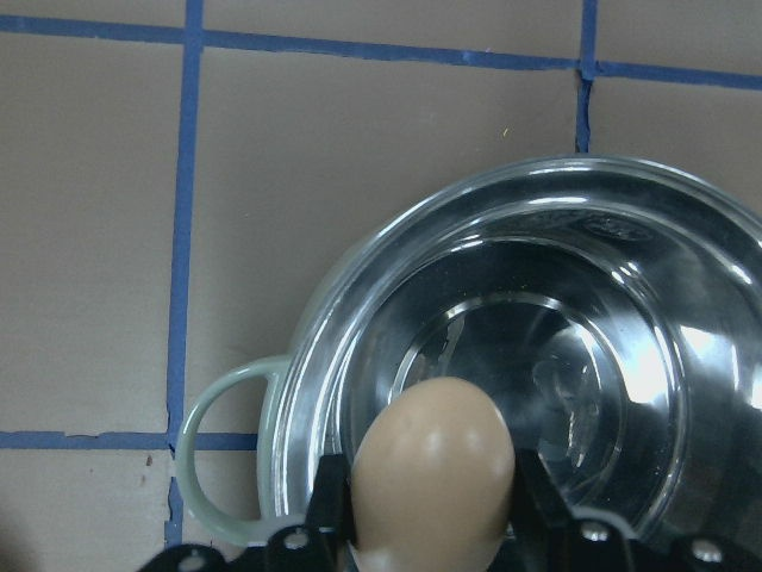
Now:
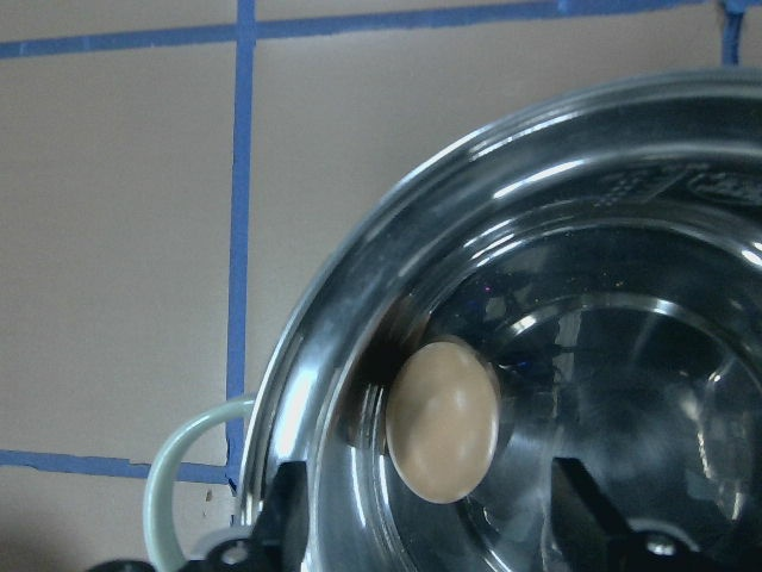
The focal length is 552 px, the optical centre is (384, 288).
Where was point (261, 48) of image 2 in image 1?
[207, 54]
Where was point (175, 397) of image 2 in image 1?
[115, 372]
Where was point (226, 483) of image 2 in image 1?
[166, 448]
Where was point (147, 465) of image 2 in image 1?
[84, 436]
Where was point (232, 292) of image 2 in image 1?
[175, 275]
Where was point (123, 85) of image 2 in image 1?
[62, 70]
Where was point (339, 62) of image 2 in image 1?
[281, 77]
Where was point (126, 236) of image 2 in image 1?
[64, 218]
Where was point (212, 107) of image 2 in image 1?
[157, 103]
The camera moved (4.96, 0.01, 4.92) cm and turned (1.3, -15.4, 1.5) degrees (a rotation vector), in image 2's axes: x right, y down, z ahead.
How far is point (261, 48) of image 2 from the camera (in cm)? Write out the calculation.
Same point in image 1: (207, 54)
Lens distortion: small
Without the rotation = (207, 54) rotated by (-1.3, 15.4, -1.5) degrees = (356, 82)
Disparity in x = 356 - 261 = 95 px
Pixels from centre = 356 - 384 = -28 px
Depth = (focal length · move right - pixels from centre · move ahead) / disparity = (552 · 4.96 - (-28) · 4.92) / 95 = (2737.92 - (-137.76)) / 95 = 2875.68 / 95 = 30.3 cm
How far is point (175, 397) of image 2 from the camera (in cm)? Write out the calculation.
Same point in image 1: (115, 372)
Lens distortion: small
Without the rotation = (115, 372) rotated by (-1.3, 15.4, -1.5) degrees = (282, 382)
Disparity in x = 282 - 175 = 107 px
Pixels from centre = 282 - 384 = -102 px
Depth = (focal length · move right - pixels from centre · move ahead) / disparity = (552 · 4.96 - (-102) · 4.92) / 107 = (2737.92 - (-501.84)) / 107 = 3239.76 / 107 = 30.3 cm
